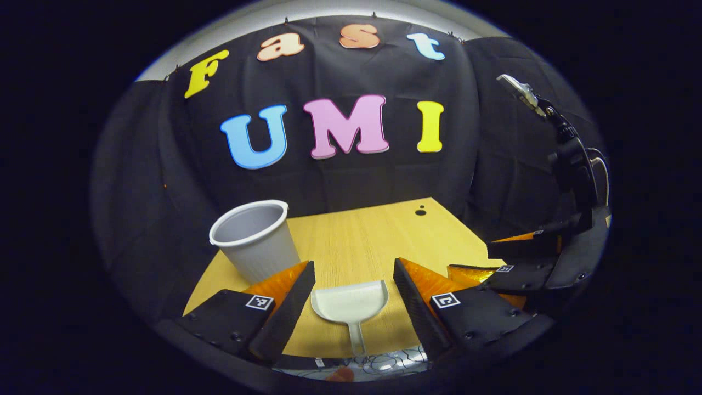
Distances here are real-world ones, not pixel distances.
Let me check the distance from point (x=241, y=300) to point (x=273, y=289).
roughly 1.0 in
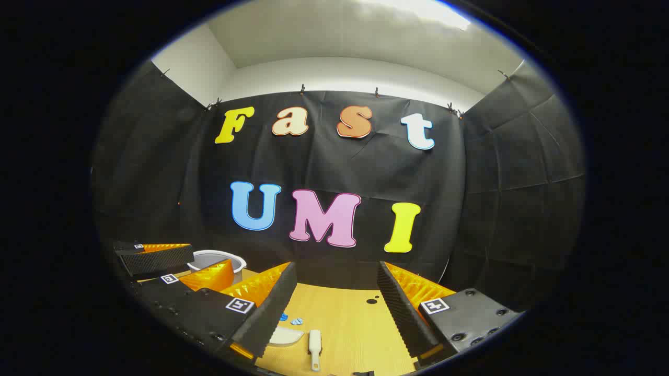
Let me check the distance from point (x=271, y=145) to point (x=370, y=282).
roughly 39.9 in
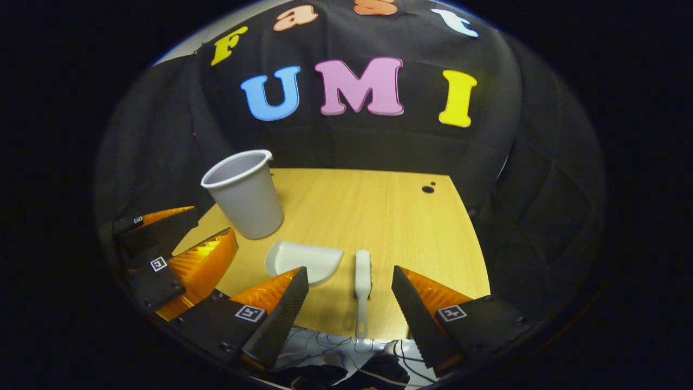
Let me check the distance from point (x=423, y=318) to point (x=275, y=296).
roughly 3.5 in
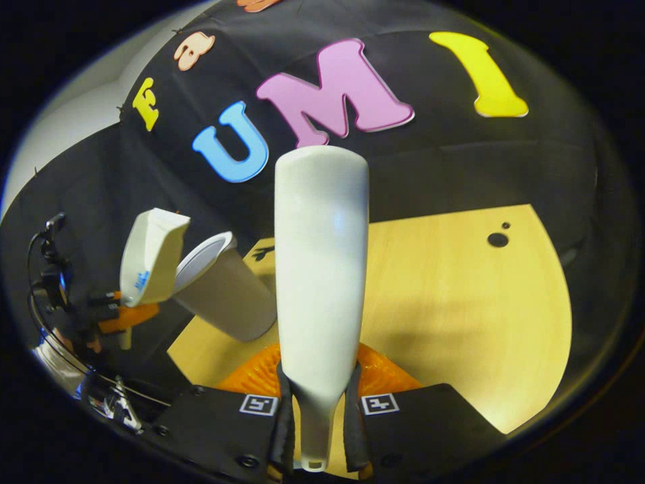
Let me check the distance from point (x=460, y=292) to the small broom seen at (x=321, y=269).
roughly 16.1 in
